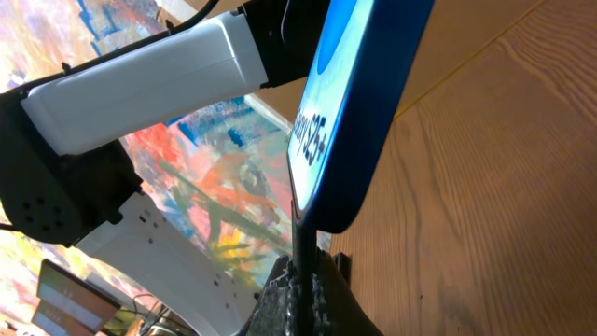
measured depth of the spot at pixel (x=287, y=89): 79.1 centimeters
closer: the spot at pixel (x=96, y=44) or the spot at pixel (x=361, y=38): the spot at pixel (x=361, y=38)
estimated 3D distance, the spot at pixel (x=361, y=38) to the spot at pixel (x=63, y=55): 111.7 centimeters
the spot at pixel (x=232, y=103) to the spot at pixel (x=244, y=43) depth separation: 65.4 centimeters
viewer distance to the spot at pixel (x=63, y=55): 87.2 centimeters
viewer distance to the spot at pixel (x=218, y=239): 122.0 centimeters
